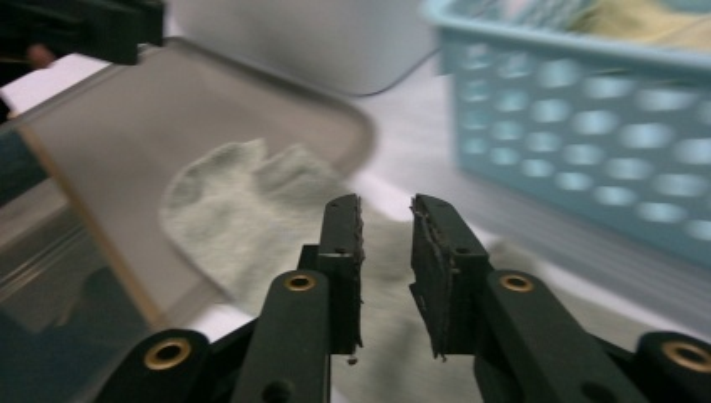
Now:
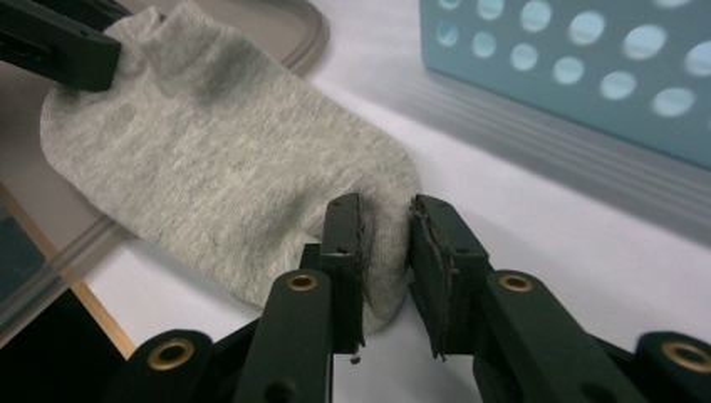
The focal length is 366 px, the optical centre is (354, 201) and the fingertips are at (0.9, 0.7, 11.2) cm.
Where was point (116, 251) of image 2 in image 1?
[208, 312]
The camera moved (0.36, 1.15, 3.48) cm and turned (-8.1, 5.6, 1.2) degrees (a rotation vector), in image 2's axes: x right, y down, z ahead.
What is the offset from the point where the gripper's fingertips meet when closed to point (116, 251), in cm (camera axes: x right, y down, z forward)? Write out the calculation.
Match in image 1: (208, 312)
Lens distortion: small
Corrected for the turn = (208, 312) rotated by (8.1, -5.6, -1.2) degrees = (172, 264)
Disparity in x = 172 - 116 = 56 px
Pixels from centre = 172 - 354 = -182 px
Depth = (focal length * move right - pixels from centre * move ahead) / disparity = (366 * 0.36 - (-182) * 3.48) / 56 = (131.76 - (-633.36)) / 56 = 765.12 / 56 = 13.7 cm
Right of the camera = (x - centre x) * depth / focal length = (116 - 354) * 13.7 / 366 = -8.9 cm
Down from the camera = (y - centre y) * depth / focal length = (251 - 201) * 13.7 / 366 = 1.9 cm
Offset = (right, down, depth) - fingertips = (-8.9, 1.9, 13.7) - (0.9, 0.7, 11.2) = (-9.8, 1.2, 2.5) cm
Would the fingertips close on that exact spot? no
